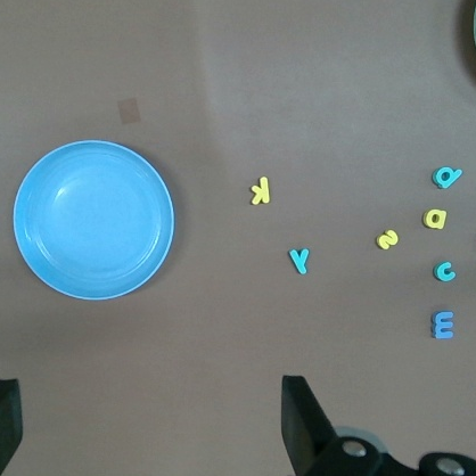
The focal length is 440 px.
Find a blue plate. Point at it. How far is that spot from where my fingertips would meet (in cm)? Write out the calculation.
Where the fingertips would meet: at (153, 385), depth ≈ 16.4 cm
Blue plate: at (92, 211), depth ≈ 56.2 cm
Ahead = object depth - fingertip depth = 56.2 - 16.4 = 39.8 cm
Right of the fingertips ≈ -10.2 cm
Down from the fingertips ≈ -7.2 cm
Straight-line distance = √(ahead² + right² + down²) = √(39.8² + (-10.2)² + (-7.2)²) = 41.7 cm
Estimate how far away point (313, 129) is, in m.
0.559
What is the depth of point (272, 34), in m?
0.546
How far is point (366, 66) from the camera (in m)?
0.552
